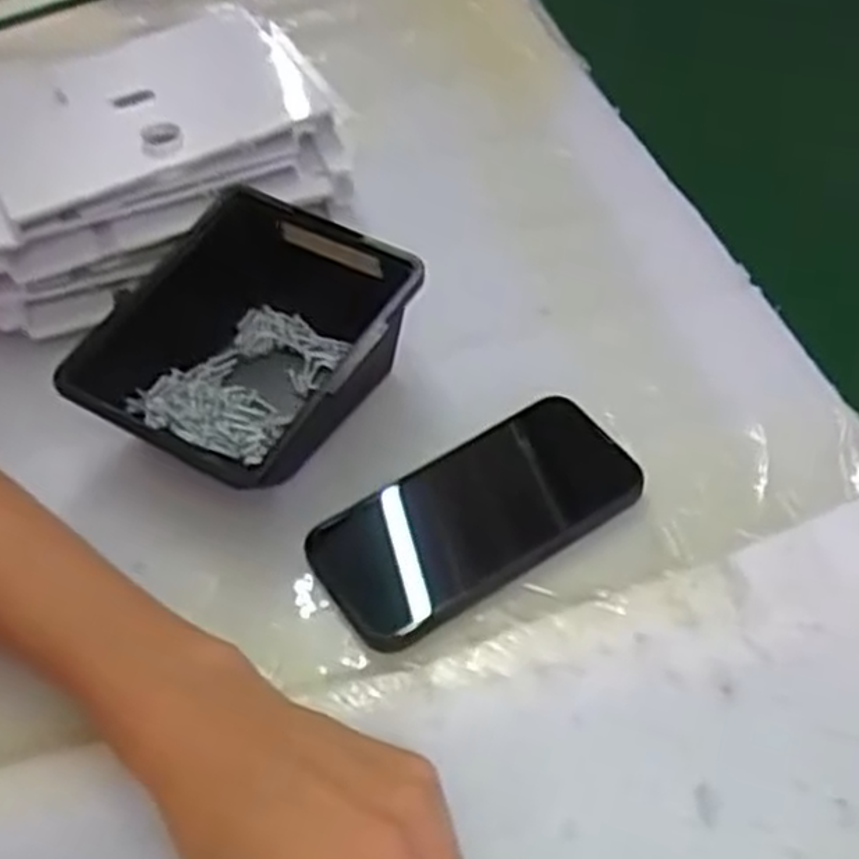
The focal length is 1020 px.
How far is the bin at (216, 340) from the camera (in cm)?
48.7
